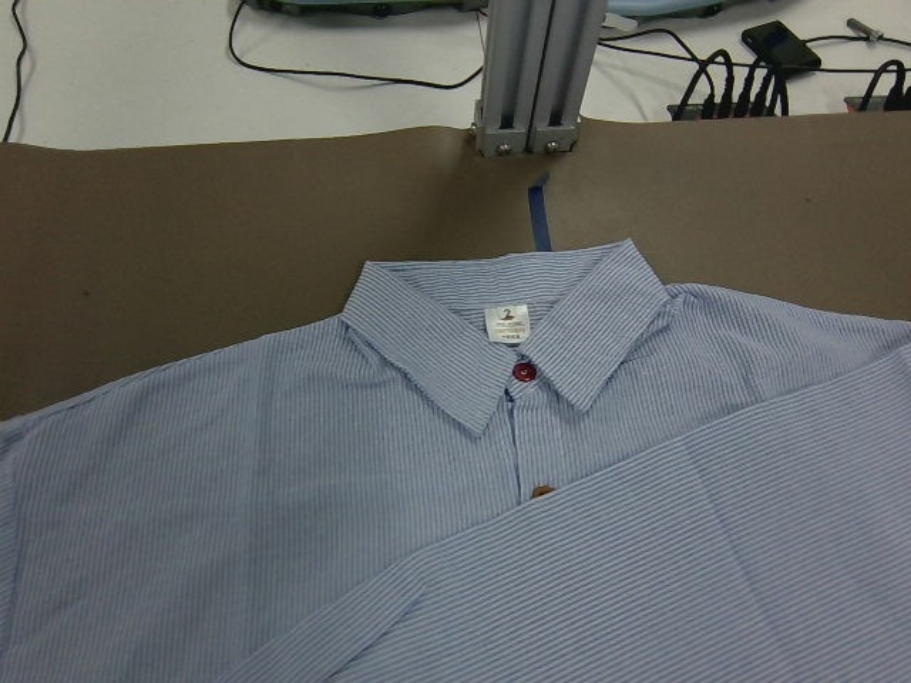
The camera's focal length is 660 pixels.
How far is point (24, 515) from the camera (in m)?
0.324
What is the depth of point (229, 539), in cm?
32.2
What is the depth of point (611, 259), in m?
0.399
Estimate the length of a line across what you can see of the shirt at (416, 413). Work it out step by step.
Physical size ≈ 15.5 cm
Endpoints: (358, 282), (467, 529)
Apparent size = √((467 - 358)² + (529 - 282)²) = 270 px
